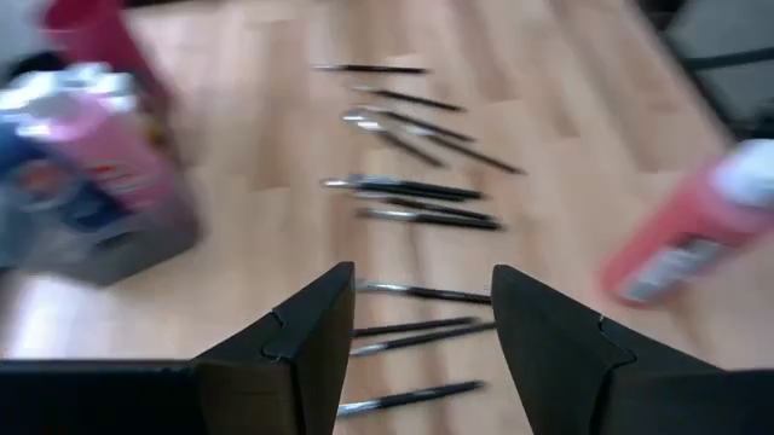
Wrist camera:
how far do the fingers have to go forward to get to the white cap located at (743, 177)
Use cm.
Roughly 9.5 centimeters ahead of the tips.
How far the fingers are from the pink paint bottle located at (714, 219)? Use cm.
Roughly 19.1 centimeters.
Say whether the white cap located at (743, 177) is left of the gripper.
Nope
